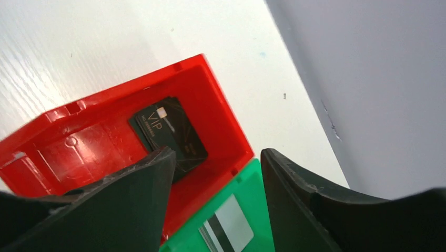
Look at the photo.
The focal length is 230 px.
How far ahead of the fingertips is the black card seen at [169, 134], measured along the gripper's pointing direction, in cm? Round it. 7 cm.
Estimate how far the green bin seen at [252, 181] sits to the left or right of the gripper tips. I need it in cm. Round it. Right 4 cm.
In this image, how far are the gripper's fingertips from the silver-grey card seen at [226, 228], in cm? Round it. 16 cm.
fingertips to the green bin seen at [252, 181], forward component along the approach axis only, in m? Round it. 0.03 m.
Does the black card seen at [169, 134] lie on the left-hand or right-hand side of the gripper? Left.
